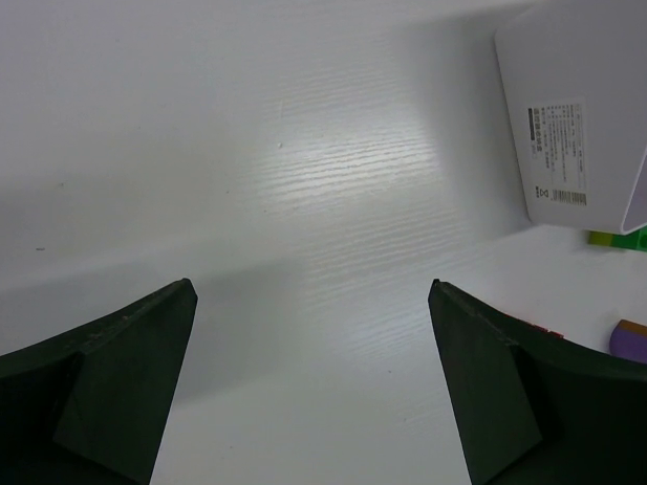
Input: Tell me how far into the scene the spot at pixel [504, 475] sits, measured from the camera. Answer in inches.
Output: Looks like 3.5in.
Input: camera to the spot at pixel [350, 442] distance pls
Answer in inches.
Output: 11.0in, roughly.
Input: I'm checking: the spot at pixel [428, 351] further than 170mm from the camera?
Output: Yes
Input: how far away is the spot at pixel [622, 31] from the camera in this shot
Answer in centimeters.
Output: It's 19.7cm away.
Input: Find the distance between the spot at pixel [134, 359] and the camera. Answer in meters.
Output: Maybe 0.106m.
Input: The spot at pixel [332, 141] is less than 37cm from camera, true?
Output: Yes
